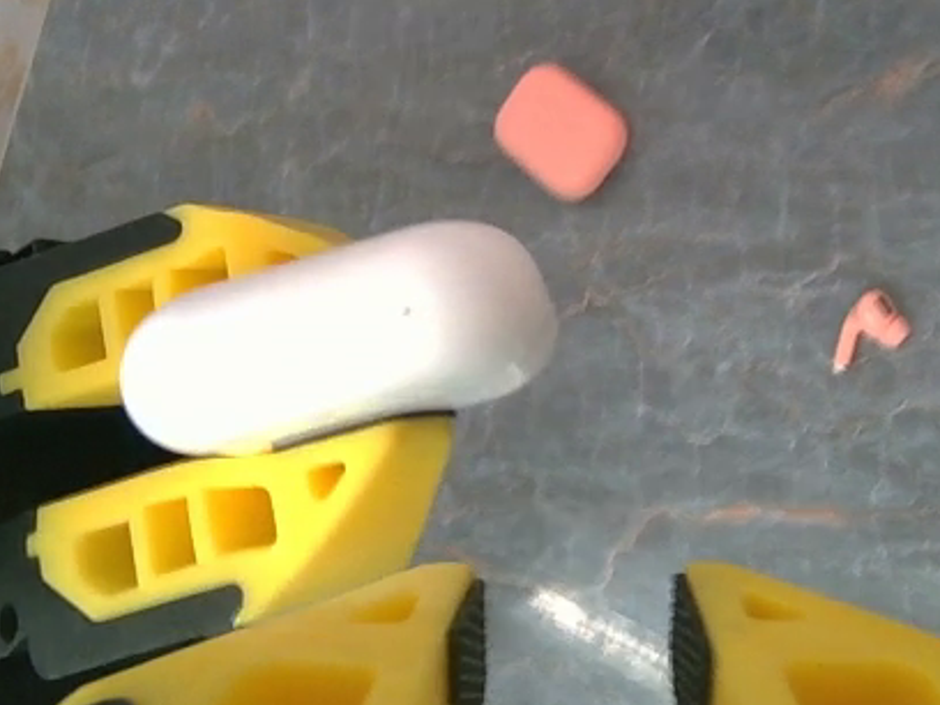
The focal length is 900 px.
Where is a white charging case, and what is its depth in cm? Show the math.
Location: (431, 316)
Edge pixels: (122, 395), (544, 290)
Size in the image = √((544 − 122)² + (395 − 290)²) = 435 px
True size ≈ 5.9 cm
Distance from the camera = focal length × true size ÷ size in the image = 900 × 5.9 ÷ 435 = 12.2 cm
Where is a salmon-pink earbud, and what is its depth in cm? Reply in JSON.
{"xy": [872, 316], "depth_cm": 32.6}
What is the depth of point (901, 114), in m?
0.343
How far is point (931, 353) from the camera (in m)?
0.328
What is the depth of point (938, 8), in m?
0.341
